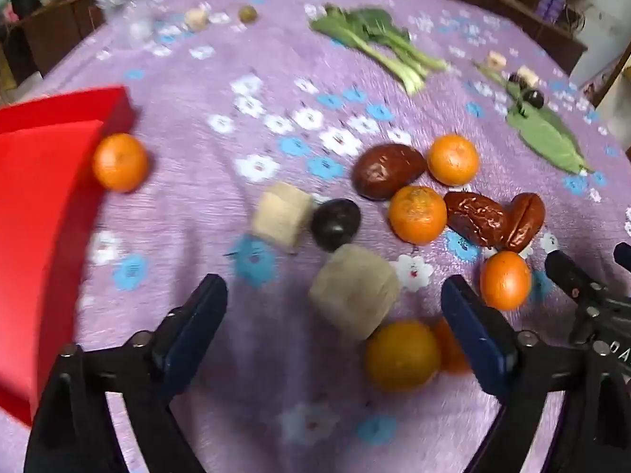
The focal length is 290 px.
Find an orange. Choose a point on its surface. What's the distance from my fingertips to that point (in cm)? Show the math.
Where the fingertips would meet: at (334, 271), depth ≈ 13.1 cm
Orange: at (418, 209), depth ≈ 14.8 cm
Forward = object depth - fingertip depth = 14.8 - 13.1 = 1.7 cm
Right of the fingertips ≈ 4.4 cm
Down from the fingertips ≈ -2.8 cm
Straight-line distance = sqrt(forward^2 + right^2 + down^2) = sqrt(1.7^2 + 4.4^2 + (-2.8)^2) = 5.5 cm
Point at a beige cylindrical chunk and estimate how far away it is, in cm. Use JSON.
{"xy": [355, 290], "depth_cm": 11.6}
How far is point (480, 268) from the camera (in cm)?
15.8
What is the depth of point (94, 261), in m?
0.12
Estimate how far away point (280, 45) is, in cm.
27.7
